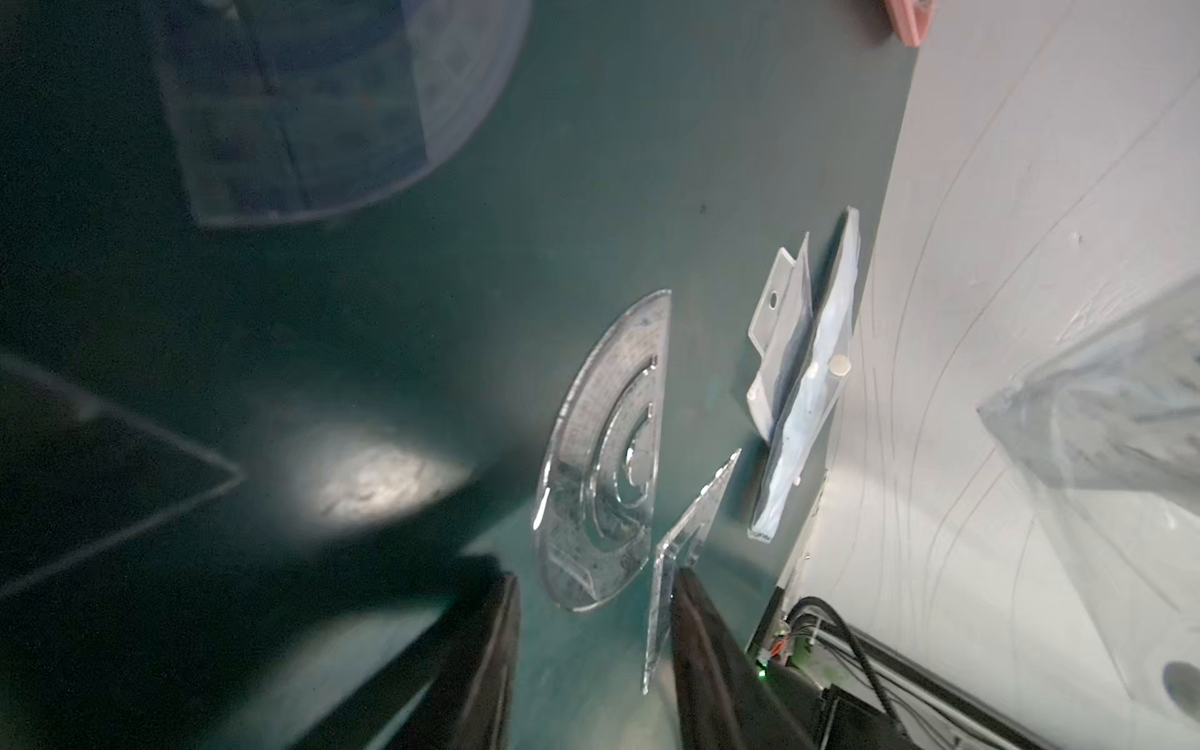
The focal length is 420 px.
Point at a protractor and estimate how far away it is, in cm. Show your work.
Position in the image: (604, 467)
Endpoints: (585, 611), (609, 326)
Size in pixels = √((609 − 585)² + (611 − 326)²) = 286 px
True size ≈ 8.4 cm
Distance from the camera = focal length × true size ÷ size in pixels = 420 × 8.4 ÷ 286 = 12.3 cm
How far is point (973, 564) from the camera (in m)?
0.543
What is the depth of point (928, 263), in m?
0.457
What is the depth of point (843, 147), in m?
0.243
